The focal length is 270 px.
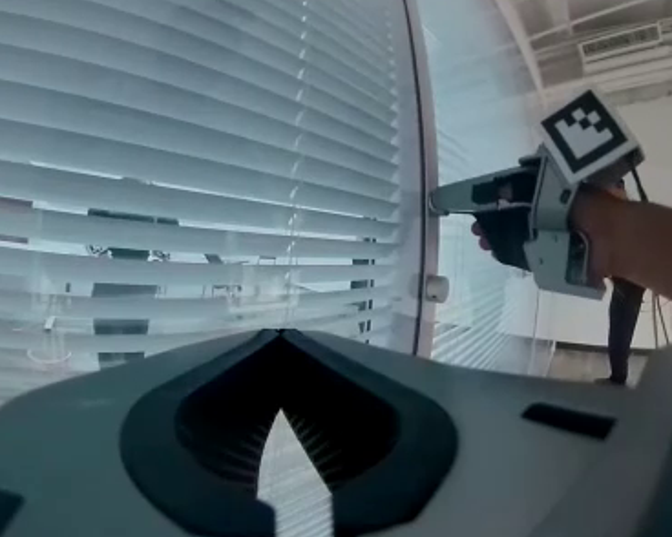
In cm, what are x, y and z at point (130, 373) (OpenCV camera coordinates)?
(-5.7, 3.4, 6.6)

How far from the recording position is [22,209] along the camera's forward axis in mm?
79

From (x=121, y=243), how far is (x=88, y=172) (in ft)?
0.140

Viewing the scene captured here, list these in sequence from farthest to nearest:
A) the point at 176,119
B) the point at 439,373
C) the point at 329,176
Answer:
1. the point at 329,176
2. the point at 176,119
3. the point at 439,373

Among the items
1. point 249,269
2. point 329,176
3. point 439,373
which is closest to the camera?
point 439,373

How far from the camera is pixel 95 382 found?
59mm

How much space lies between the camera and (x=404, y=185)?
29.9cm

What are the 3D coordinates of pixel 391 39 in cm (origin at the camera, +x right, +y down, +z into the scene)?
(8.5, -28.2, 27.7)

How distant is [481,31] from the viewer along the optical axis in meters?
0.594

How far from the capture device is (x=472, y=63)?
49.7 cm

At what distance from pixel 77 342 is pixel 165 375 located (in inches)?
3.71

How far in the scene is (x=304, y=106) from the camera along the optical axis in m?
0.196

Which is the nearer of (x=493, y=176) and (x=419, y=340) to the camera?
(x=493, y=176)

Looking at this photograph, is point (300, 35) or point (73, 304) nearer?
point (73, 304)

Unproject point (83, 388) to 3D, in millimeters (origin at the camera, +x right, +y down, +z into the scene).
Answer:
(-65, 37, 55)

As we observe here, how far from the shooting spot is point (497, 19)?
82.6 centimetres

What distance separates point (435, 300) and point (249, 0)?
350mm

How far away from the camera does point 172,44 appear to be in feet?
0.377

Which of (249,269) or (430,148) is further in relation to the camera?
(430,148)

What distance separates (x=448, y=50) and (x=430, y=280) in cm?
42.2

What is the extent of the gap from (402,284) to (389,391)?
24.3 centimetres

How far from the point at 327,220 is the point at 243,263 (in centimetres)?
8.3

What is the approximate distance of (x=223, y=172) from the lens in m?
0.157
